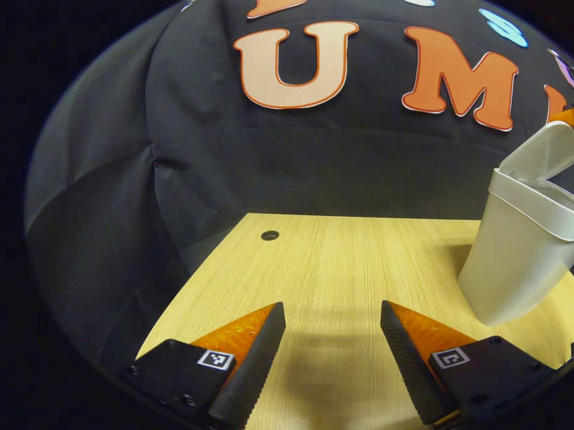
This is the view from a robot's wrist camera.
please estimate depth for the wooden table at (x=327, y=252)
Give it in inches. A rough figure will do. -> 18 in.
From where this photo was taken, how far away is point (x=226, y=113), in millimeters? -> 457 mm.
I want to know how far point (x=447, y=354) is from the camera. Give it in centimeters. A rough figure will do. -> 5 cm.
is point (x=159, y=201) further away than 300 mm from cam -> Yes.
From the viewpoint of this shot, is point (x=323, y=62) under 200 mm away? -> No.
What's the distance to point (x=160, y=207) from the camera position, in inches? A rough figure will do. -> 20 in.
